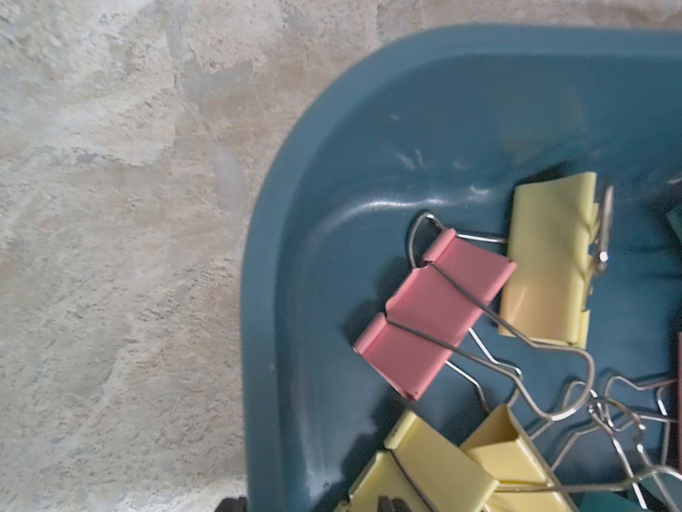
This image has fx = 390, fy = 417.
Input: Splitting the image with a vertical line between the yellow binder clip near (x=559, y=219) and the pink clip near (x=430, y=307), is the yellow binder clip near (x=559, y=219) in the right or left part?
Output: Right
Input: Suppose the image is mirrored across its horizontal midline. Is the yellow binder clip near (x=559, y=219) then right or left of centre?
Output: Right
